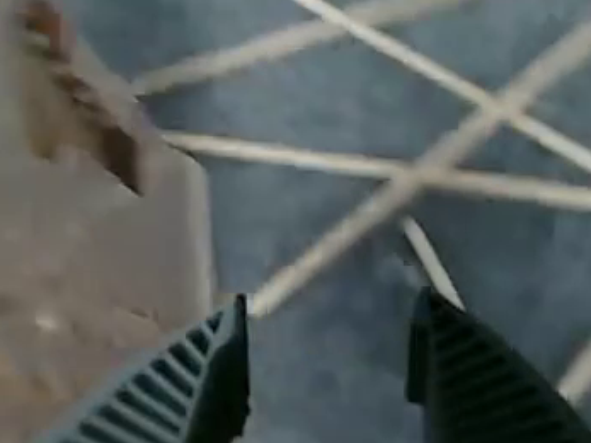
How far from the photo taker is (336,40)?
0.978ft

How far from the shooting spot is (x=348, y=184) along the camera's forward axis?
28.2 centimetres

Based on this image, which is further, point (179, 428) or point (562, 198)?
point (562, 198)

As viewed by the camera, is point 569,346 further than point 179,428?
Yes

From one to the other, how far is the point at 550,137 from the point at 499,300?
0.203 ft

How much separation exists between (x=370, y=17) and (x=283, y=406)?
14.9cm

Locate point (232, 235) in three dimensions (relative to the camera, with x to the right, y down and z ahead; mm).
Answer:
(-23, 5, 283)

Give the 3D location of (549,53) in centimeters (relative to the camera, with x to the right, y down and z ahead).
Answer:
(9.3, -6.1, 28.0)

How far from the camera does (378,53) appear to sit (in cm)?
29.4

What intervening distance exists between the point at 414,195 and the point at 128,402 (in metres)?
0.189

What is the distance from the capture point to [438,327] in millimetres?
119

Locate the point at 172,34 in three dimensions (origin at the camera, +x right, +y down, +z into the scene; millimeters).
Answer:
(-50, -76, 314)

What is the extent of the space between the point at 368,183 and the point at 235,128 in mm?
56

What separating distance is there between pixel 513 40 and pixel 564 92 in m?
0.028

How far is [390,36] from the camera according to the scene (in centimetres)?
29.5

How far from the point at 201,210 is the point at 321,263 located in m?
0.049

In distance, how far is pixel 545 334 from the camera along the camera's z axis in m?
0.252

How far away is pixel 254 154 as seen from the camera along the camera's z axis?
29.1cm

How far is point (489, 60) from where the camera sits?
0.284 meters

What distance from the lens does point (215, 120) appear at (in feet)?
0.981

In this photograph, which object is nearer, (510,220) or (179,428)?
(179,428)
